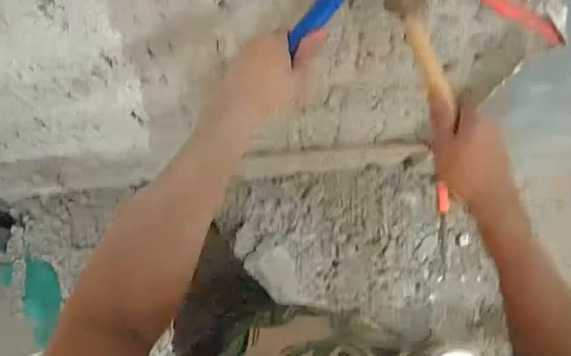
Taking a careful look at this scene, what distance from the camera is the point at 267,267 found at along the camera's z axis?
134.3cm

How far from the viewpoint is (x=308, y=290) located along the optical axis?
1356 mm

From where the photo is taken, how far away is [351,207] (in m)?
1.370

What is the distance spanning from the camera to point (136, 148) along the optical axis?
3.730 feet

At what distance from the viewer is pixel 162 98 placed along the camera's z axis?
0.874 metres

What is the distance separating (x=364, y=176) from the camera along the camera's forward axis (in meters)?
1.375
